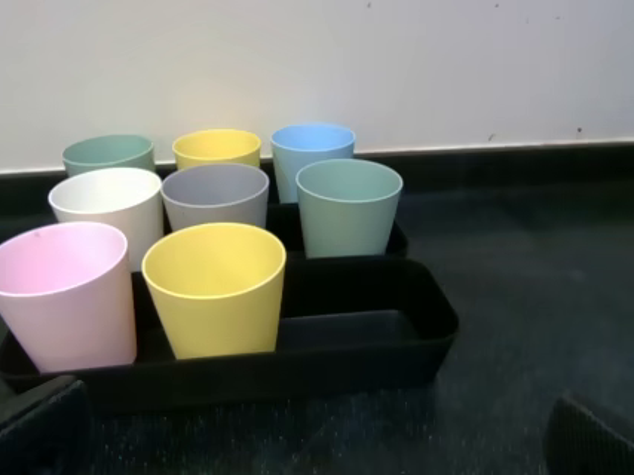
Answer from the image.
- Tell me how wide the yellow cup seen at 211,267 is.
- 65 mm
- Between the white cup seen at 106,195 and the yellow cup seen at 211,267, what's the distance?
- 119 mm
- Which lies at the greater depth: the yellow cup seen at 211,267 or the white cup seen at 106,195?
- the white cup
